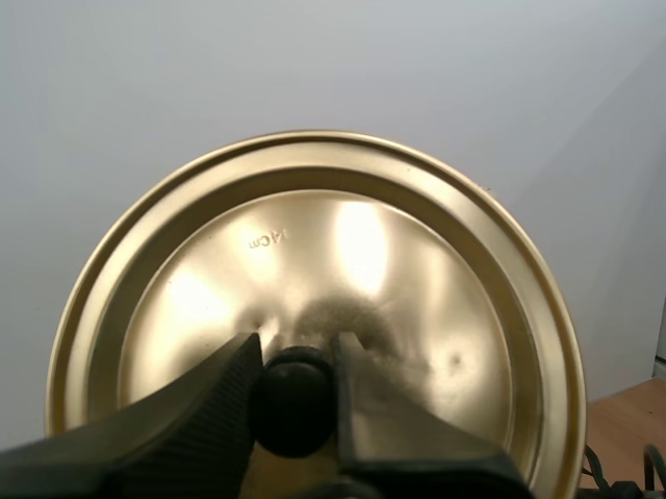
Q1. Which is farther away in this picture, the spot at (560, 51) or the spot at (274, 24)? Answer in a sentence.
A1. Looking at the spot at (560, 51) and the spot at (274, 24), the one further back is the spot at (560, 51).

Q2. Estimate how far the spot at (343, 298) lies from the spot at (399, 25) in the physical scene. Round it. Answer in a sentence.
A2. The distance of the spot at (399, 25) from the spot at (343, 298) is about 36 centimeters.

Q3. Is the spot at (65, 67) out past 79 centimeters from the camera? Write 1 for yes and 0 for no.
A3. 0

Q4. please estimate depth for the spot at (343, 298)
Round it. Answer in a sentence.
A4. The spot at (343, 298) lies at roughly 15 centimeters from the camera.

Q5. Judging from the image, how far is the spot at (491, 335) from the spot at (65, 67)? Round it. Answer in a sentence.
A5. From the spot at (491, 335) to the spot at (65, 67) it is 38 centimeters.

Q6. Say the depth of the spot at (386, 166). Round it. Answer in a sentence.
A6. The distance from the camera to the spot at (386, 166) is 14 centimeters.

